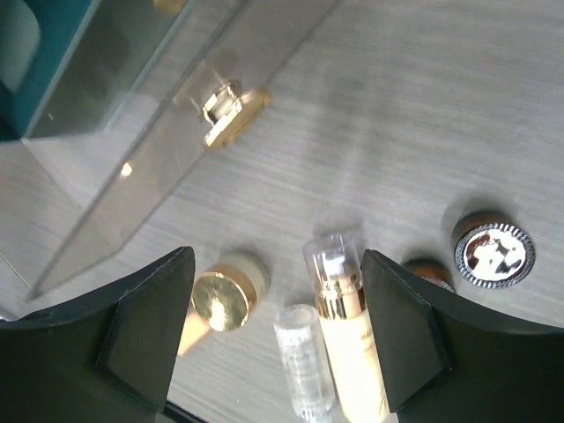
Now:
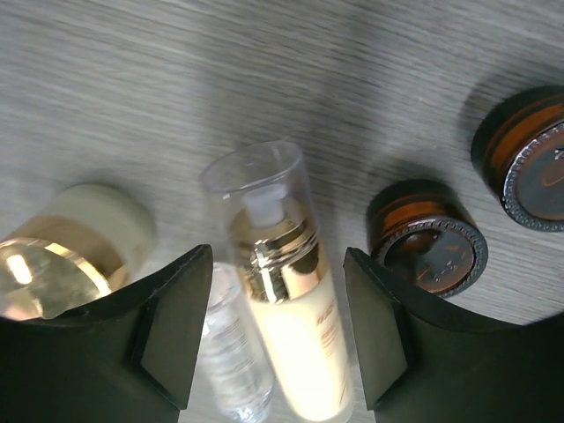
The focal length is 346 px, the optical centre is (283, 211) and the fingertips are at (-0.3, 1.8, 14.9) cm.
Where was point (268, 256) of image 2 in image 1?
[333, 292]
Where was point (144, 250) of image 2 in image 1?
[264, 291]
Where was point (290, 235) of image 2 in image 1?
[346, 280]
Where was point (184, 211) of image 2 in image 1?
[288, 270]
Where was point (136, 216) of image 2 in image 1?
[262, 271]
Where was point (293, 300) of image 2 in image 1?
[347, 319]
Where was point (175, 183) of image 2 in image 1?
[285, 253]
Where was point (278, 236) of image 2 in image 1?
[340, 280]
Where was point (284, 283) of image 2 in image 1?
[341, 307]
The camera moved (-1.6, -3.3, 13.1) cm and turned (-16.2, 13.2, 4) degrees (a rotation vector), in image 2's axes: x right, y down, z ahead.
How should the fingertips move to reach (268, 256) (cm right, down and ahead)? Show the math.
Match in image 1: (333, 292)
Lens distortion: small
Corrected for the turn = (333, 292) rotated by (16.2, -13.2, -4) degrees = (254, 191)
Disparity in y = 191 - 256 = -65 px
Pixels from centre = 191 - 211 = -20 px
Depth = (focal length * move down - pixels from centre * move ahead) / disparity = (346 * (-3.3) - (-20) * 13.1) / (-65) = (-1141.8 - (-262)) / (-65) = -879.8 / (-65) = 13.5 cm
Right of the camera = (x - centre x) * depth / focal length = (268 - 283) * 13.5 / 346 = -0.6 cm
Down from the camera = (y - centre y) * depth / focal length = (256 - 211) * 13.5 / 346 = 1.8 cm
From the fingertips = (right, down, depth) - fingertips = (-0.6, 1.8, 13.5) - (-0.3, 1.8, 14.9) = (-0.3, 0.0, -1.4) cm
Between the fingers? maybe
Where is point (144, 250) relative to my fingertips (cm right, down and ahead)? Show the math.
Match in image 1: (264, 291)
Lens distortion: small
Corrected for the turn = (264, 291) rotated by (16.2, -13.2, -4) degrees = (185, 197)
Disparity in y = 197 - 250 = -53 px
Pixels from centre = 197 - 211 = -14 px
Depth = (focal length * move down - pixels from centre * move ahead) / disparity = (346 * (-3.3) - (-14) * 13.1) / (-53) = (-1141.8 - (-183.4)) / (-53) = -958.4 / (-53) = 18.1 cm
Right of the camera = (x - centre x) * depth / focal length = (144 - 283) * 18.1 / 346 = -7.3 cm
Down from the camera = (y - centre y) * depth / focal length = (250 - 211) * 18.1 / 346 = 2.0 cm
From the fingertips = (right, down, depth) - fingertips = (-7.3, 2.0, 18.1) - (-0.3, 1.8, 14.9) = (-7.0, 0.2, 3.2) cm
Between the fingers? no
